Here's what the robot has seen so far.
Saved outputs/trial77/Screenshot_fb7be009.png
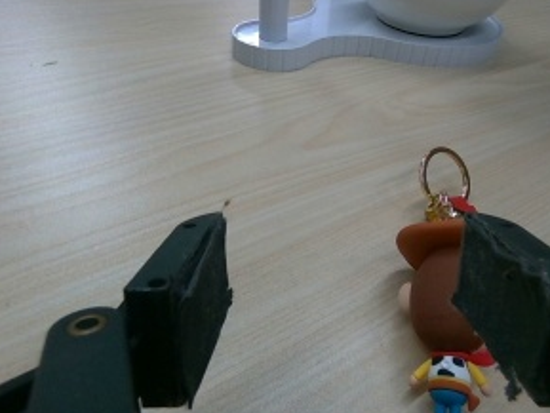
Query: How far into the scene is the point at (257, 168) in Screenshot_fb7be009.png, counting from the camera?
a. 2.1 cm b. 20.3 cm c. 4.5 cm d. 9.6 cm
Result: b.
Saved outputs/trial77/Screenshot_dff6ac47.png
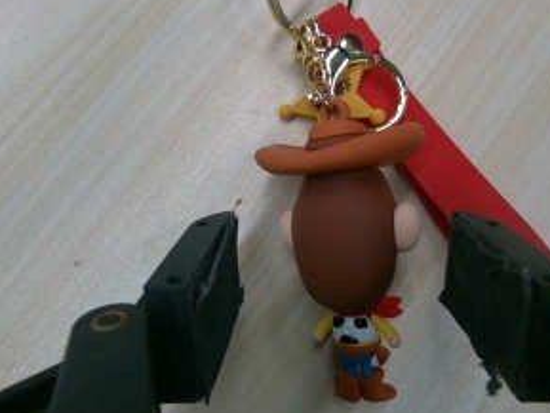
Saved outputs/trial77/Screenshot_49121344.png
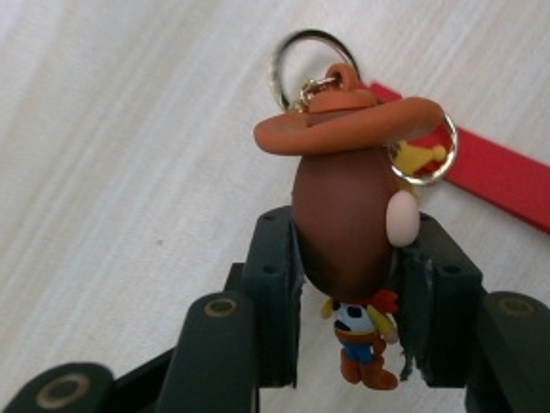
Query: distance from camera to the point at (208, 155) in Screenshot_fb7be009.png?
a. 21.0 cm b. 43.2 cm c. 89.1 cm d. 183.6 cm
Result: a.
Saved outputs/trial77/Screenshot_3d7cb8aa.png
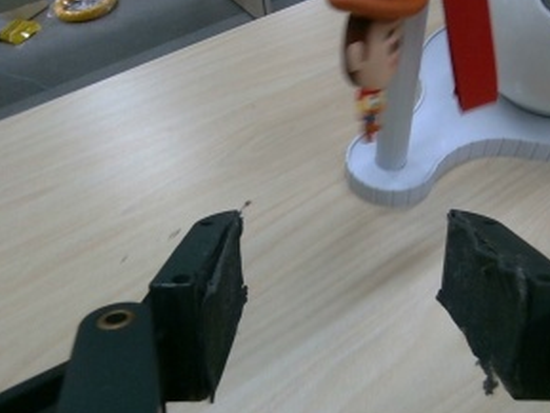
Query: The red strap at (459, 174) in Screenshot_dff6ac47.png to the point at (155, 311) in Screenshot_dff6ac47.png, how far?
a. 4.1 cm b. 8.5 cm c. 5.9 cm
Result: b.
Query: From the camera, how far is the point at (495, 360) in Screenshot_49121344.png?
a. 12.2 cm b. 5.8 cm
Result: b.
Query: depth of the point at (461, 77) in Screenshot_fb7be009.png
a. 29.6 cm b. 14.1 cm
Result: a.
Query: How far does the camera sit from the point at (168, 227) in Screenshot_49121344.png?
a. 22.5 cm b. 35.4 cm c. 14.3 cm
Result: c.
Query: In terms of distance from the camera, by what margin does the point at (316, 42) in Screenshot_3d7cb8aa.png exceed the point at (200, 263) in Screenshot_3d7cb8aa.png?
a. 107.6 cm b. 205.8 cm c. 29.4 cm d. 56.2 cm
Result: c.
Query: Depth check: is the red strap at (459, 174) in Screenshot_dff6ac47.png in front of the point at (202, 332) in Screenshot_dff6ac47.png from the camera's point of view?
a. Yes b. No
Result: b.
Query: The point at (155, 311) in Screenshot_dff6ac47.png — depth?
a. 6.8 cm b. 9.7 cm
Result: a.
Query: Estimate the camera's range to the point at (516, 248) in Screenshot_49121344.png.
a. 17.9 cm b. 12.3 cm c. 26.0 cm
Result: b.
